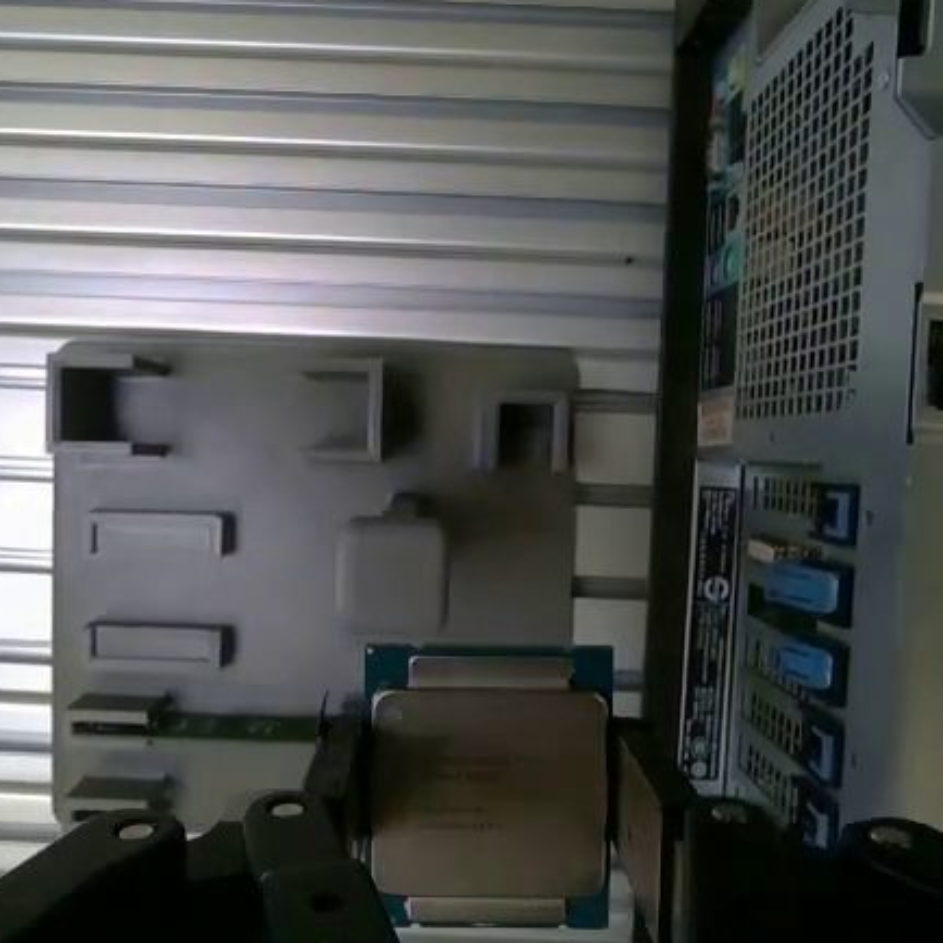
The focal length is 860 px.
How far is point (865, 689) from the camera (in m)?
0.205
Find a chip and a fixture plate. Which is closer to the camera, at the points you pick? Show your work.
Chip: at (489, 789), depth ~ 15.5 cm
Fixture plate: at (270, 500), depth ~ 35.9 cm
Comparison: 15.5 < 35.9
Closer: chip
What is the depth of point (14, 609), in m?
0.370
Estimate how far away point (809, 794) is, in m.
0.229
